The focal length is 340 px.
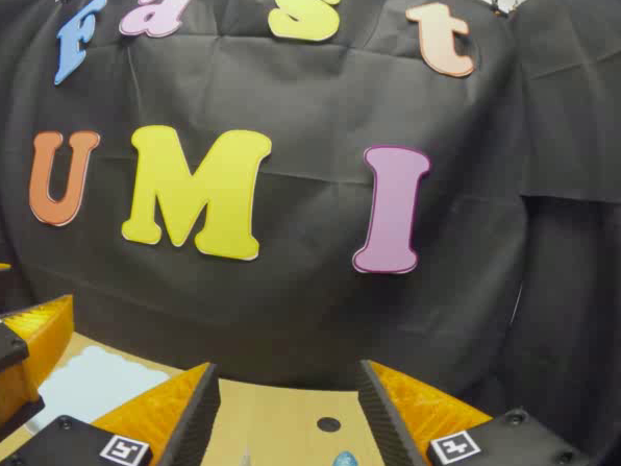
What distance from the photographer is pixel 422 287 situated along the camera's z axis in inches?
28.12

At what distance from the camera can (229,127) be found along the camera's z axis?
27.56 inches

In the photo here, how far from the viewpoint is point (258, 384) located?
2.381ft

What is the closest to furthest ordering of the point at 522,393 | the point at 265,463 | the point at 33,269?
the point at 265,463 < the point at 522,393 < the point at 33,269

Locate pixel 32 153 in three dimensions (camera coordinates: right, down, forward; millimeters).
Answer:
(-897, -282, 750)

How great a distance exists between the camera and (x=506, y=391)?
0.69m

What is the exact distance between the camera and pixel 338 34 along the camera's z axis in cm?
71.9

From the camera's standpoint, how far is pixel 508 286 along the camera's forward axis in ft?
2.44

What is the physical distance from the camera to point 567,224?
64.4 cm

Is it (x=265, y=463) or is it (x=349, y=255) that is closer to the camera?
(x=265, y=463)

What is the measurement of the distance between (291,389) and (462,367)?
17.84 inches

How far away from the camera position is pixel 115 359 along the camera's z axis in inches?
27.72

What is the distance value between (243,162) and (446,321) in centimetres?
63.9

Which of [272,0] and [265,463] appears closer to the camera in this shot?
[265,463]

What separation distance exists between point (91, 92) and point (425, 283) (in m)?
1.10

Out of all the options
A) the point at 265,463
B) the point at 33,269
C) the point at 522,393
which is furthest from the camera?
the point at 33,269

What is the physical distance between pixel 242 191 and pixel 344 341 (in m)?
0.44

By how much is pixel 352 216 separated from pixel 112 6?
1.17 metres

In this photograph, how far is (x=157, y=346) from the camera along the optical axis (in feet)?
2.37

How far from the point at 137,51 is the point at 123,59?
57 millimetres

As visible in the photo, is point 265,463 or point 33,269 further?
point 33,269

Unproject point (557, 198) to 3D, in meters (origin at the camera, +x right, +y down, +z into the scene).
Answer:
(0.648, -0.091, 0.673)

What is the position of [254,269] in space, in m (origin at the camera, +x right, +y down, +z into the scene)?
(-0.118, 0.089, 0.688)
